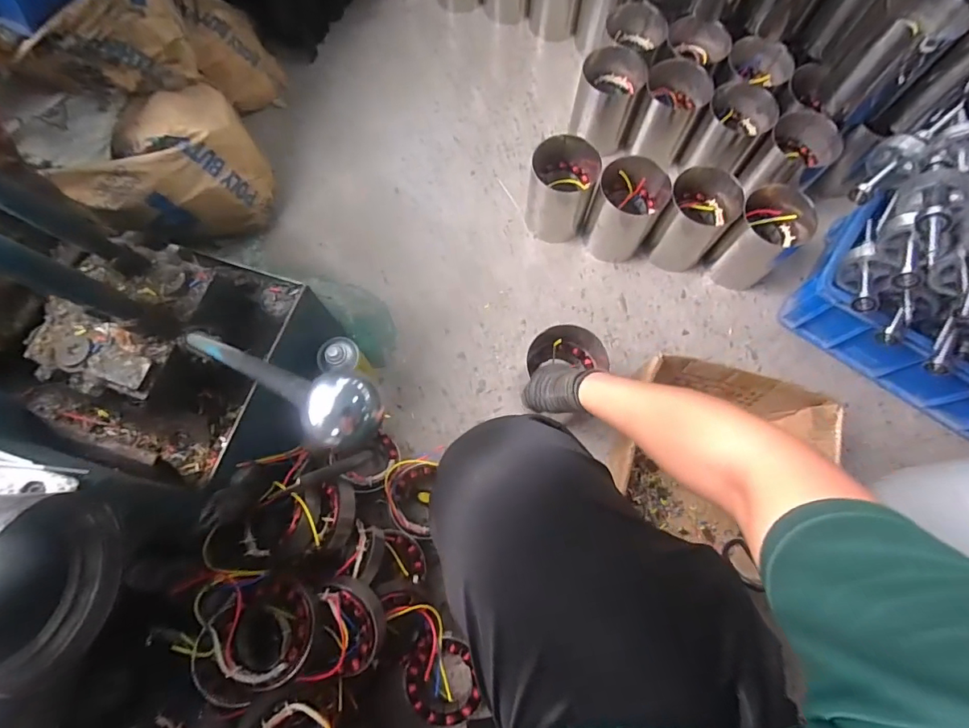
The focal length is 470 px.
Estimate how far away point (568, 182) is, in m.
0.842
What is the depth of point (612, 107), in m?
0.916
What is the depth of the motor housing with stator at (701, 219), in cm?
88.4
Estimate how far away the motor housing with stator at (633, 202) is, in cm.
88.6
